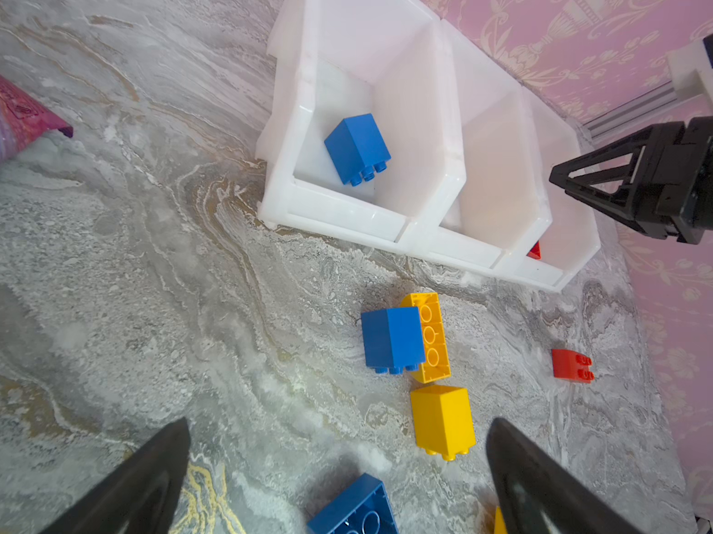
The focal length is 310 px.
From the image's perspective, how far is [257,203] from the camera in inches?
8.31

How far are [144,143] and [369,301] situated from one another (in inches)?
7.28

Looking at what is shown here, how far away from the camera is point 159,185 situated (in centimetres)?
17.7

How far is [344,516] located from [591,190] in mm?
306

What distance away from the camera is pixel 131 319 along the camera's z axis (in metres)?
0.16

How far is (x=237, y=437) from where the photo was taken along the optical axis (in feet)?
0.58

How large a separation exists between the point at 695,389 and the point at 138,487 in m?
0.87

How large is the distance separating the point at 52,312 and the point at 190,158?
0.354 feet

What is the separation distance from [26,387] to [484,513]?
1.090ft

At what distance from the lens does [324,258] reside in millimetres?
235

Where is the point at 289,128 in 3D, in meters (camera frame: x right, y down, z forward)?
(-0.036, -0.068, 0.158)

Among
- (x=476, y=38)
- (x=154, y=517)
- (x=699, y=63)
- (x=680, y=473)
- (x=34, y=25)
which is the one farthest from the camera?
(x=680, y=473)

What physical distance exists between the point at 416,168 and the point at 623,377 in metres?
0.52

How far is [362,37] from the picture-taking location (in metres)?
0.26

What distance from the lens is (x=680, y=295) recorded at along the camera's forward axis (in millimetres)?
628

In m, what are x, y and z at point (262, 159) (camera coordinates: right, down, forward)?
(-0.069, -0.073, 0.218)

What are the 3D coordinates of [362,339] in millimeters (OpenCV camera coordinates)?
(3, 52, 240)

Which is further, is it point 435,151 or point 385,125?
point 385,125

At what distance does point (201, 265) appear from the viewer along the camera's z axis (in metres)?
0.18

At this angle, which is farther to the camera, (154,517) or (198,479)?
(198,479)

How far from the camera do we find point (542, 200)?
290 millimetres

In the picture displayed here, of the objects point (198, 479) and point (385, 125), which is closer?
point (198, 479)

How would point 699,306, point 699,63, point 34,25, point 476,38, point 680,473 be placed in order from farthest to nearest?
point 699,306, point 680,473, point 476,38, point 699,63, point 34,25
